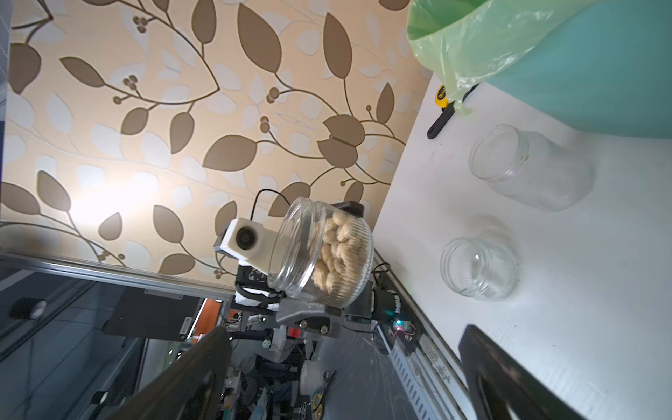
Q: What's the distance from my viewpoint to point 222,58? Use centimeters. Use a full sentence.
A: The depth of point 222,58 is 61.9 centimeters.
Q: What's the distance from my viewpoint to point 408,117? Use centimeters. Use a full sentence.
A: The depth of point 408,117 is 76.4 centimeters.
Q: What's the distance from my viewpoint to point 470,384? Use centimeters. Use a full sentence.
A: The depth of point 470,384 is 8.7 centimeters.
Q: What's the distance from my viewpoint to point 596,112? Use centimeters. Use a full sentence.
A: The depth of point 596,112 is 20.8 centimeters.
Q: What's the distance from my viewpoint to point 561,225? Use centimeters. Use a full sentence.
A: The depth of point 561,225 is 30.0 centimeters.
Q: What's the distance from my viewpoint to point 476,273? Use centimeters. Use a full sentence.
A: The depth of point 476,273 is 31.6 centimeters.
